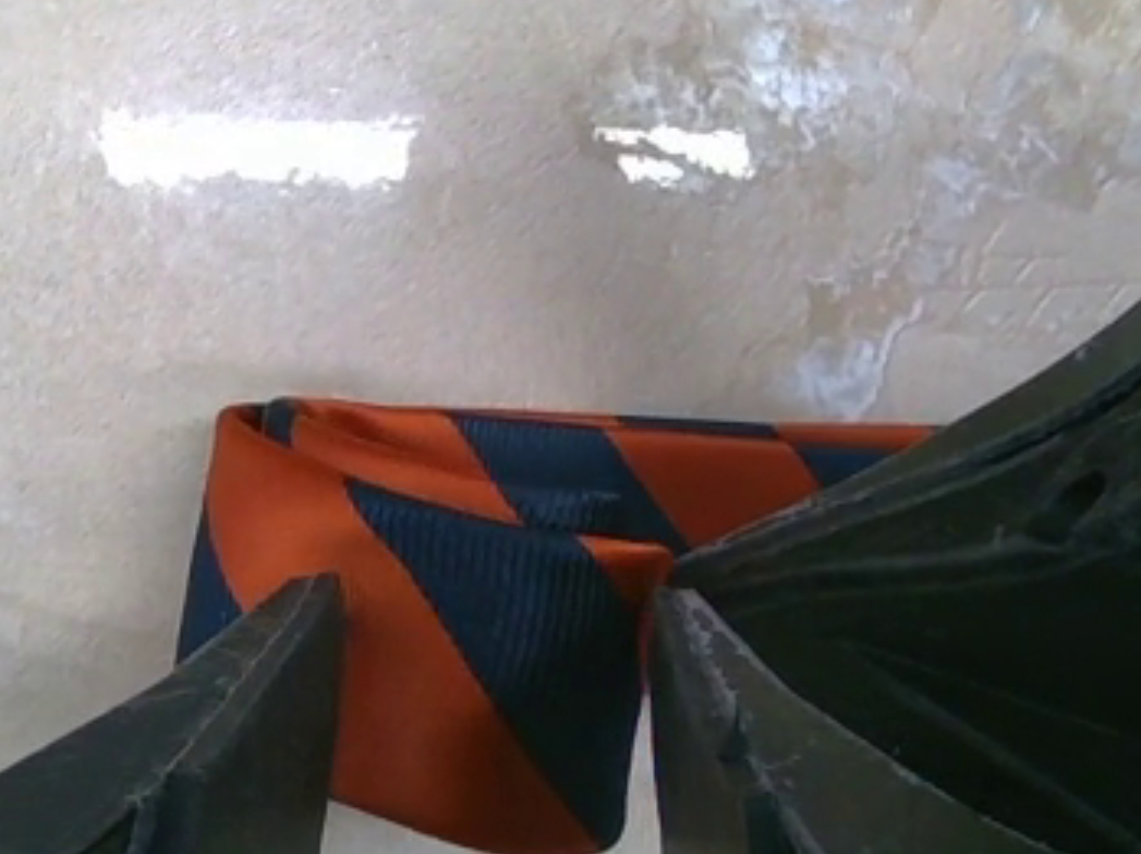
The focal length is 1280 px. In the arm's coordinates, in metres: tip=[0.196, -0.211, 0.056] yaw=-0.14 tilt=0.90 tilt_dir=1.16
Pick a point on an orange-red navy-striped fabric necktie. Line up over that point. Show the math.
Orange-red navy-striped fabric necktie: at (501, 548)
Where the gripper would land: (493, 623)
Gap right in the picture ≈ 0.001 m
Gap up in the picture ≈ 0.009 m
Picture right, in the arm's axes = (cos(yaw), sin(yaw)) = (cos(-0.14), sin(-0.14)) = (0.990, -0.140)
Picture up, in the arm's axes = (-sin(yaw), cos(yaw)) = (0.140, 0.990)
Move = gap right * picture right + gap up * picture up = 0.001 * (0.990, -0.140) + 0.009 * (0.140, 0.990) = (0.002, 0.009) m
Goal = tip + move = (0.196, -0.211) + (0.002, 0.009) = (0.198, -0.202) m
Length of the move = sqrt(0.002^2 + 0.009^2) = 0.009 m
Lined up before moving (within 0.02 m)? 0.009 < 0.02, so yes
